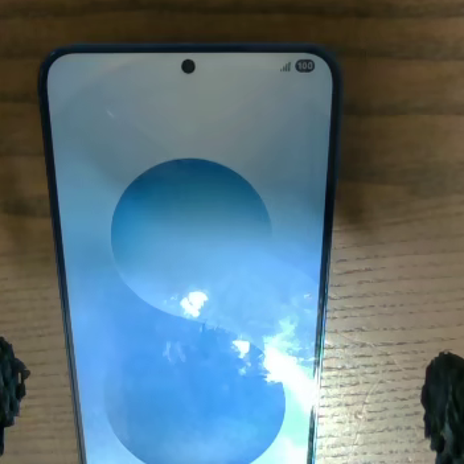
Query: Which way, and how far, should the hand shift sideways to be centered on the phone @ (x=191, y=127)? Reply in plain English.
Result: The side offset from the fingertips to the phone works out to 7 millimeters to the left.
Query: How far does the camera sit from the phone? Reply in plain English.
Result: Looking through the camera, the phone is about 108 millimeters away.
Query: In the wrist-mounted camera's picture, how far above or below the tool's aim does the phone appear? Reply in plain English.
Result: Aligning the fingers with the phone, as seen in the wrist camera, takes a vertical move of 47 millimeters up.
